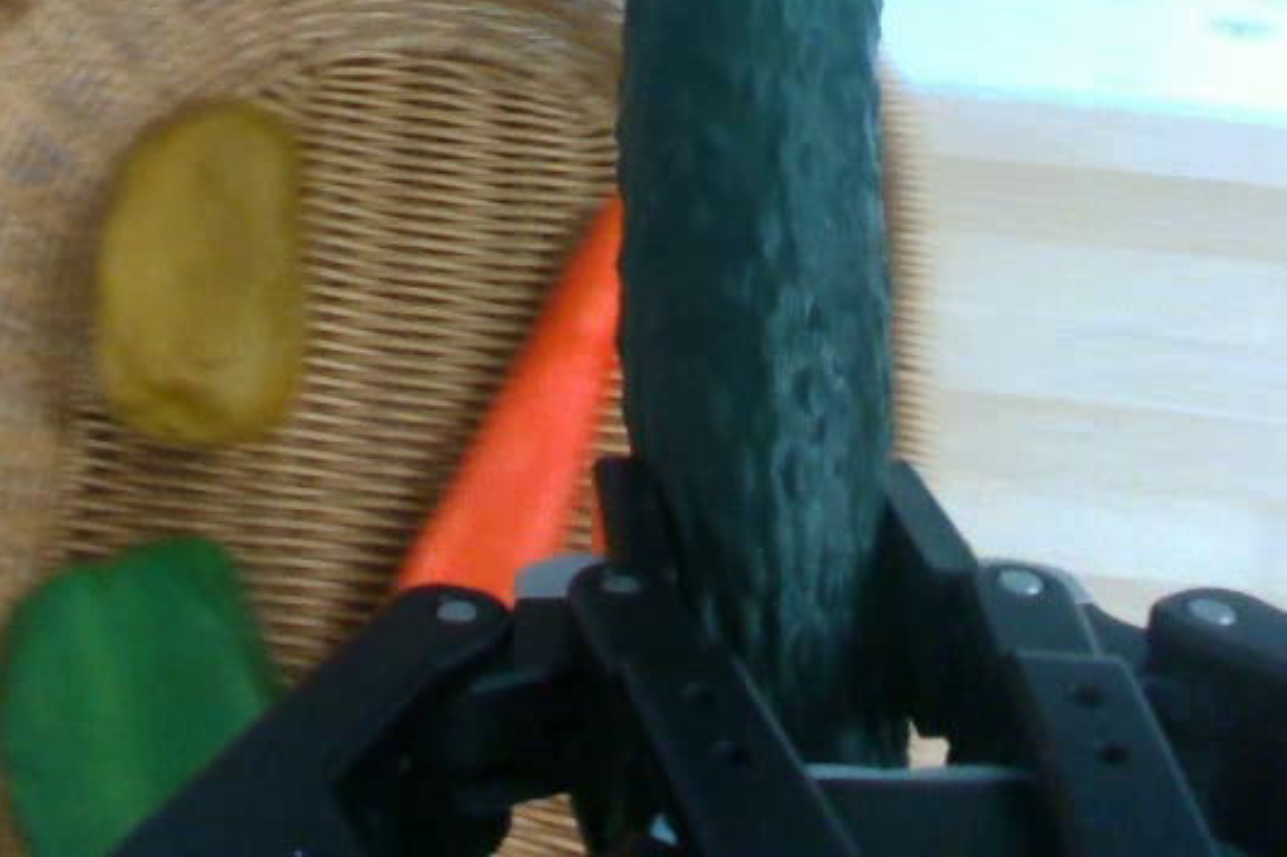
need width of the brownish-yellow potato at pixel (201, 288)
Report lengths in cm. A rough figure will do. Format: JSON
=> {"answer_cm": 5}
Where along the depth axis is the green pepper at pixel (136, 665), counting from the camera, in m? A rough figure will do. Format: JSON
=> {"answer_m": 0.32}
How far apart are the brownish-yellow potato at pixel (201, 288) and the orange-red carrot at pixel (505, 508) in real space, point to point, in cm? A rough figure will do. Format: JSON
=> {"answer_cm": 9}
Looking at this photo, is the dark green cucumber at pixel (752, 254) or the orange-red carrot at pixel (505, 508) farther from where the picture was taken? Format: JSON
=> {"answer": "orange-red carrot"}
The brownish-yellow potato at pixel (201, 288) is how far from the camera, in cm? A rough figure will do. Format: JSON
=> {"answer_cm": 36}
